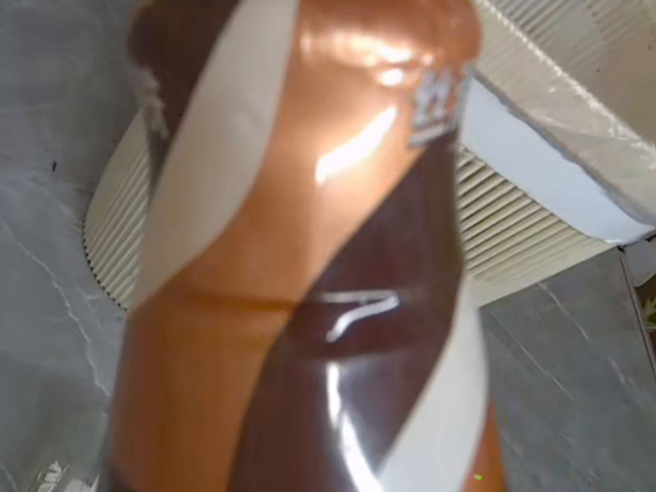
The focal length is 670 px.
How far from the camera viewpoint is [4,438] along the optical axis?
35.4cm

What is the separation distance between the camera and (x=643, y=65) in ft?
1.30

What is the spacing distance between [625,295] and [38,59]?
0.73 meters

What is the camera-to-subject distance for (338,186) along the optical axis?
0.06 meters

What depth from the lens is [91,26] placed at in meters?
0.52

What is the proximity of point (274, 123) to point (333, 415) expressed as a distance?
0.02 m

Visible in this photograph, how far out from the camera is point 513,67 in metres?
0.23

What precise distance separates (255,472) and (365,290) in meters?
0.02

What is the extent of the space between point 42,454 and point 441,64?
14.39 inches

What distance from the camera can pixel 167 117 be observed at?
6.0 centimetres

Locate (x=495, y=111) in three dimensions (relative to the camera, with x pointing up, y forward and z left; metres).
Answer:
(0.046, 0.245, -0.059)

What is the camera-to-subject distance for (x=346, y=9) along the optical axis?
0.06 metres

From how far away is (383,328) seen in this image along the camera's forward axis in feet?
0.19

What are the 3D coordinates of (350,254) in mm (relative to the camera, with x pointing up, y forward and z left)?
(-1, 57, -2)

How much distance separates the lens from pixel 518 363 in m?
0.67

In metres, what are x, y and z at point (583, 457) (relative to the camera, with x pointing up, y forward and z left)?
(-0.186, 0.668, -0.240)

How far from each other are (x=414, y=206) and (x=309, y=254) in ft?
0.03
